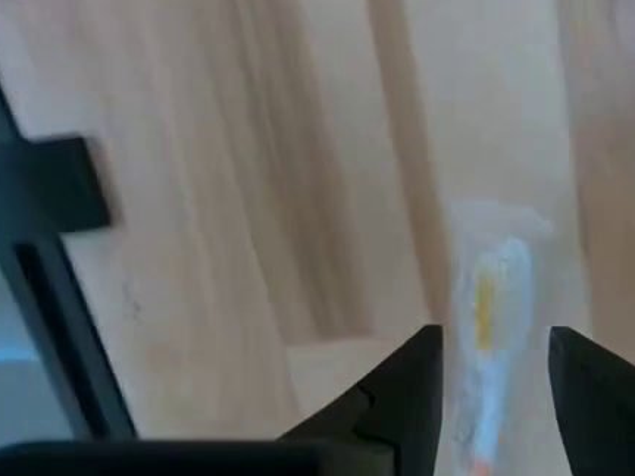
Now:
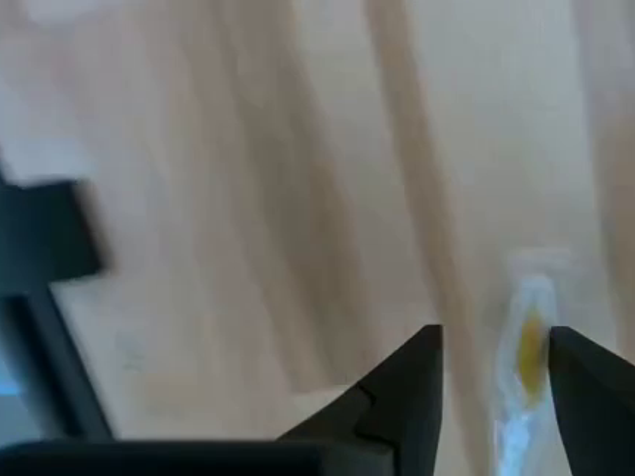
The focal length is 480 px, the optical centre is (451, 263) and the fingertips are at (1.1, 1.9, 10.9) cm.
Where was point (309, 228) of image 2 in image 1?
[304, 191]
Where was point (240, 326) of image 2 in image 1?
[236, 282]
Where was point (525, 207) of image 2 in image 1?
[503, 172]
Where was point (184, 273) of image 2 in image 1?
[186, 229]
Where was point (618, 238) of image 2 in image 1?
[590, 209]
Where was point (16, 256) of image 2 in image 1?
[29, 207]
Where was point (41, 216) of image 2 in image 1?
[54, 169]
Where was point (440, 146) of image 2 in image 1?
[428, 116]
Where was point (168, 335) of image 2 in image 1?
[169, 289]
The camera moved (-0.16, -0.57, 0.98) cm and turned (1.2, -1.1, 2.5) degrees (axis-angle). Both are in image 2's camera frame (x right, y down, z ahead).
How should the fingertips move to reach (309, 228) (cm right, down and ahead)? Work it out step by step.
Match in image 1: (304, 191)
Lens distortion: small
With the camera's turn undone = (304, 191) rotated by (-1.2, 1.1, -2.5) degrees = (312, 208)
Disparity in y = 208 - 228 = -20 px
Pixels from centre = 208 - 263 = -55 px
Depth = (focal length * move down - pixels from centre * move ahead) / disparity = (480 * (-0.57) - (-55) * 0.98) / (-20) = (-273.6 - (-53.9)) / (-20) = -219.7 / (-20) = 11.0 cm
Right of the camera = (x - centre x) * depth / focal length = (309 - 451) * 11.0 / 480 = -3.3 cm
Down from the camera = (y - centre y) * depth / focal length = (228 - 263) * 11.0 / 480 = -0.8 cm
Offset = (right, down, depth) - fingertips = (-3.3, -0.8, 11.0) - (1.1, 1.9, 10.9) = (-4.4, -2.7, 0.1) cm
Between the fingers? no
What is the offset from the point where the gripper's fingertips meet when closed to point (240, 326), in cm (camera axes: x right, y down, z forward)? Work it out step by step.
Match in image 1: (236, 282)
Lens distortion: small
With the camera's turn undone = (236, 282) rotated by (-1.2, 1.1, -2.5) degrees = (248, 301)
Disparity in y = 301 - 326 = -25 px
Pixels from centre = 301 - 263 = 38 px
Depth = (focal length * move down - pixels from centre * move ahead) / disparity = (480 * (-0.57) - 38 * 0.98) / (-25) = (-273.6 - 37.24) / (-25) = -310.84 / (-25) = 12.4 cm
Right of the camera = (x - centre x) * depth / focal length = (240 - 451) * 12.4 / 480 = -5.5 cm
Down from the camera = (y - centre y) * depth / focal length = (326 - 263) * 12.4 / 480 = 1.6 cm
Offset = (right, down, depth) - fingertips = (-5.5, 1.6, 12.4) - (1.1, 1.9, 10.9) = (-6.6, -0.3, 1.5) cm
Between the fingers? no
